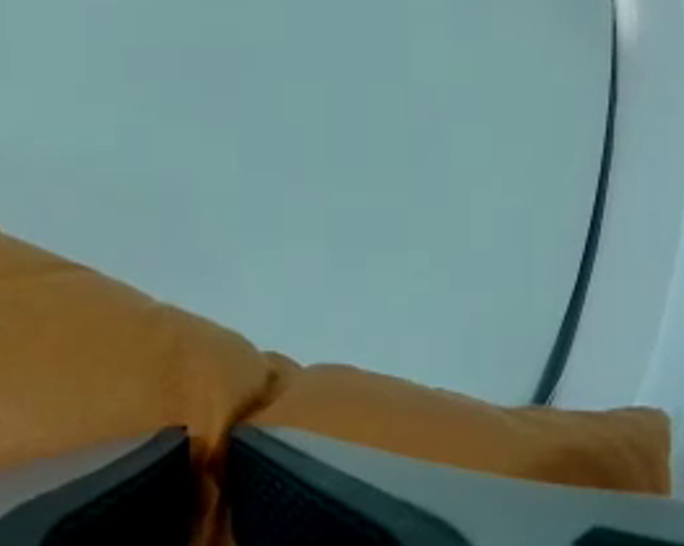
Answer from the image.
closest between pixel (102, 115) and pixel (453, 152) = pixel (102, 115)
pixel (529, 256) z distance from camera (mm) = 867
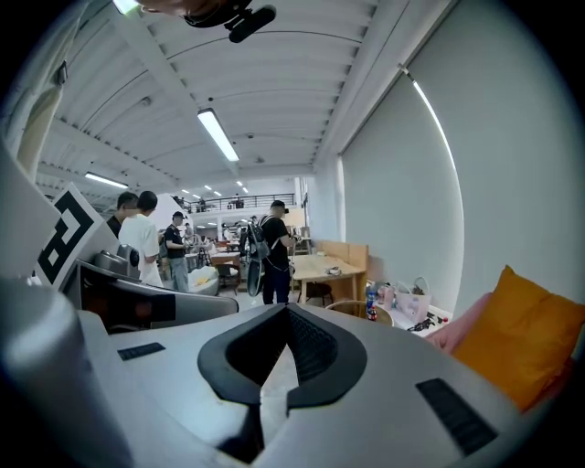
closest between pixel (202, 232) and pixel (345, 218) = pixel (345, 218)
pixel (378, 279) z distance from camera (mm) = 1494
